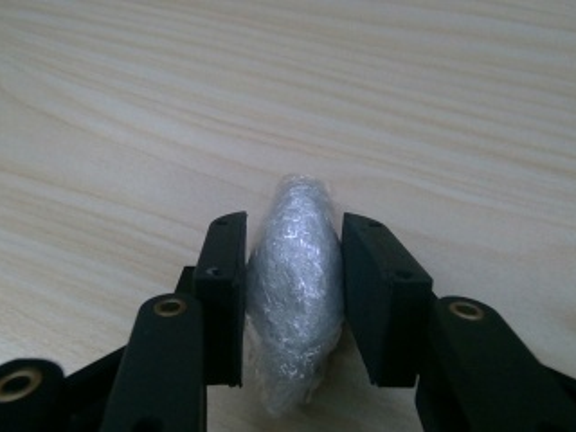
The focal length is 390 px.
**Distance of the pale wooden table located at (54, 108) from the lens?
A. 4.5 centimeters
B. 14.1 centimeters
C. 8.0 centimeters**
B

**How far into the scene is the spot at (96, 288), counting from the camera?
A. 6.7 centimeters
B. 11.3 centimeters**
B

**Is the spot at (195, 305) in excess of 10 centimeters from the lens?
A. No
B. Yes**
A

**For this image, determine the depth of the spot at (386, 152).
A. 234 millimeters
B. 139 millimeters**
B

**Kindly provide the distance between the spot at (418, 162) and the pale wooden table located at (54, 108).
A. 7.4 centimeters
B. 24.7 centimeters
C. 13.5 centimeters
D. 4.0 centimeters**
C

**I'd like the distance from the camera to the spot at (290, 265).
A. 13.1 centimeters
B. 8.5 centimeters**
B

